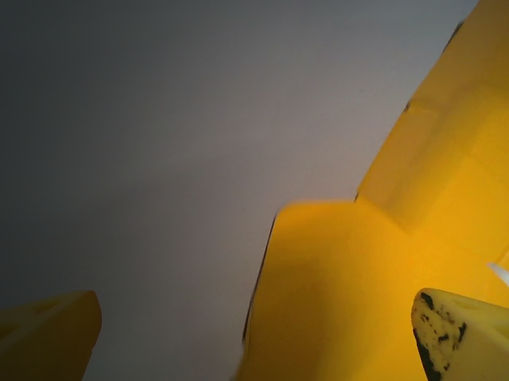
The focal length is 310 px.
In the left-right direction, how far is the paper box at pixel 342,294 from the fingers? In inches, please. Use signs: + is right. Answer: 2.3
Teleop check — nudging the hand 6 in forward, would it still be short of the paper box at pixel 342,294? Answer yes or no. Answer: No.
